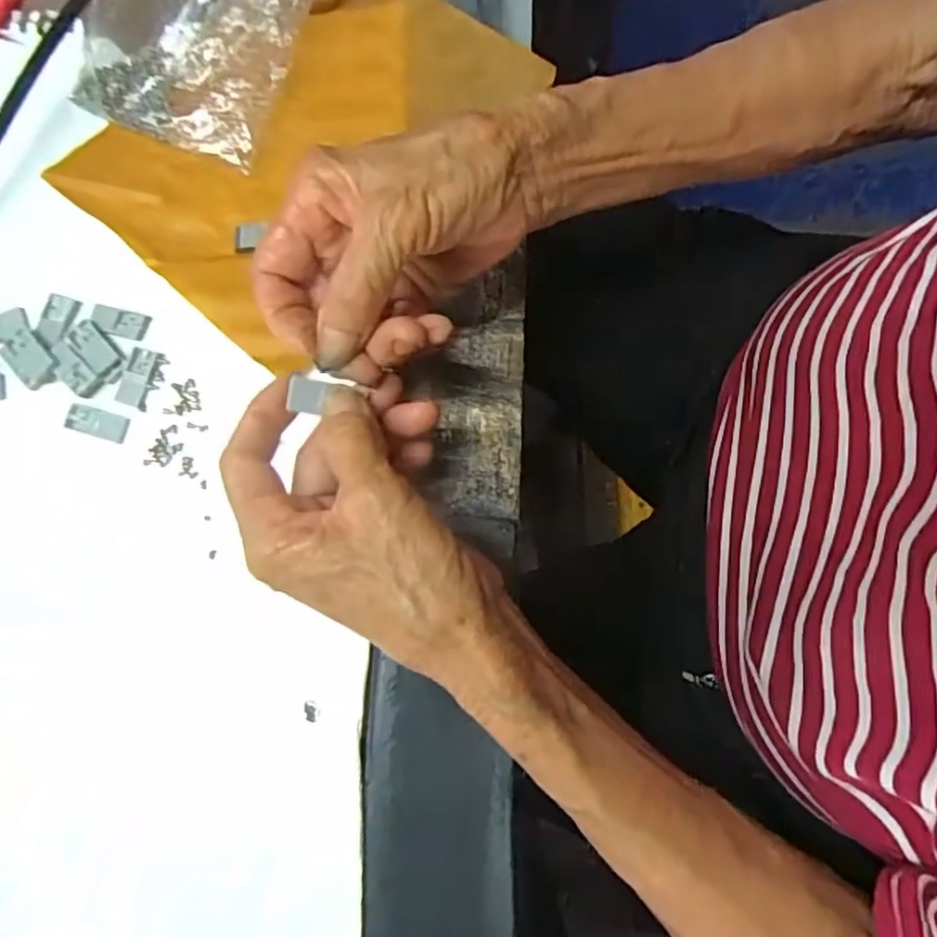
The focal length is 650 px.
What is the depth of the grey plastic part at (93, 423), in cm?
30.2
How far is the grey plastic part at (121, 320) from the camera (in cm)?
31.7
